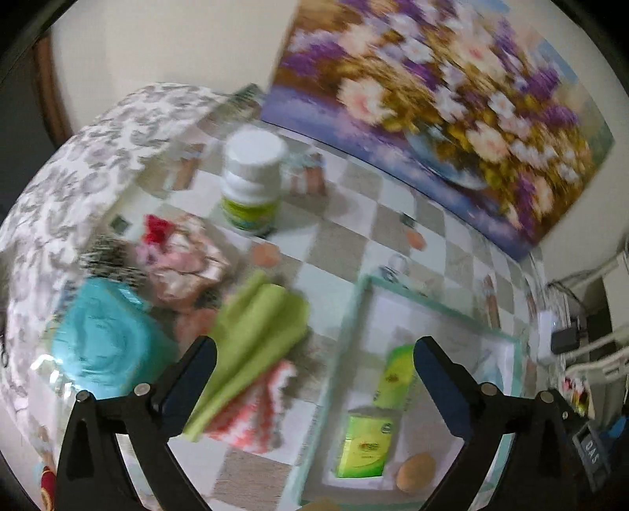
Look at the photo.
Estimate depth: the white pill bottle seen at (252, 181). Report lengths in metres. 0.184
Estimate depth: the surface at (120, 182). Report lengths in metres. 0.239
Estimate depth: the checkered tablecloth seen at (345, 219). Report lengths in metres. 0.296
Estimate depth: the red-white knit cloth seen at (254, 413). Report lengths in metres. 0.164
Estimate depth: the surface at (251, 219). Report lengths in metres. 0.223
